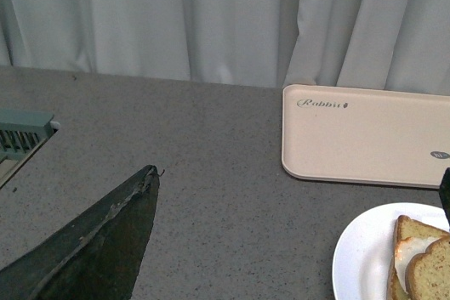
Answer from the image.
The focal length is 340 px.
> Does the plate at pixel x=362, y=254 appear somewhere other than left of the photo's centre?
Yes
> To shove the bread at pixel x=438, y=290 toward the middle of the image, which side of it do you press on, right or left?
Right
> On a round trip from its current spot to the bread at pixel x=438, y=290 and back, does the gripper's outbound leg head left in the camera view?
No
